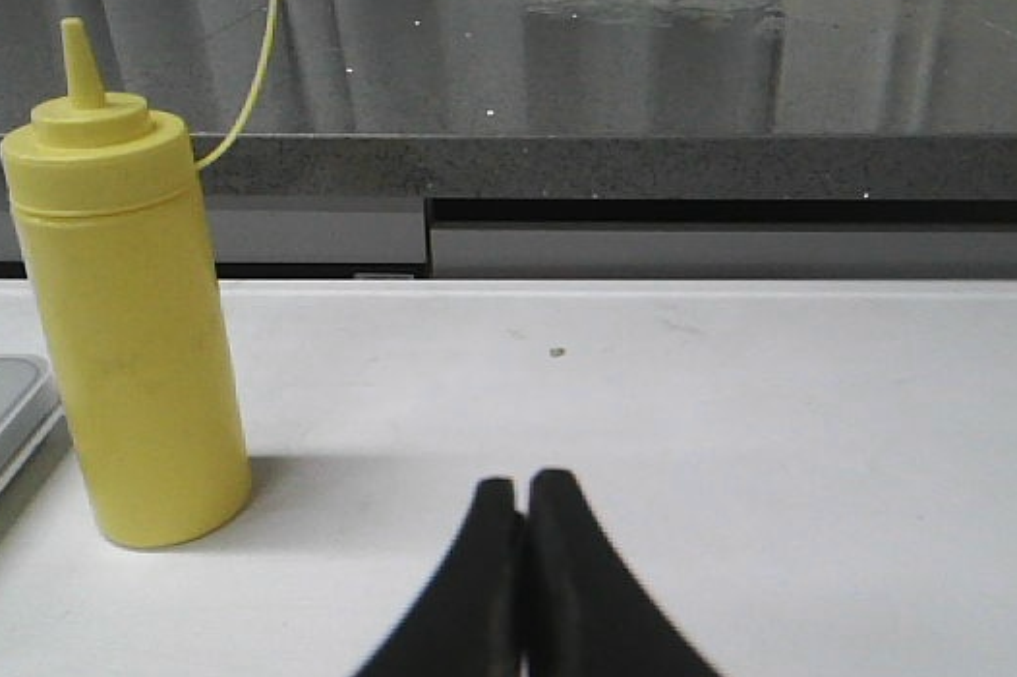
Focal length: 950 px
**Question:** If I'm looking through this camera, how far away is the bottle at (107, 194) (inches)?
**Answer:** 12.4 in.

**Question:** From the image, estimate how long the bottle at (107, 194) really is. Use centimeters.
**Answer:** close to 19.8 cm

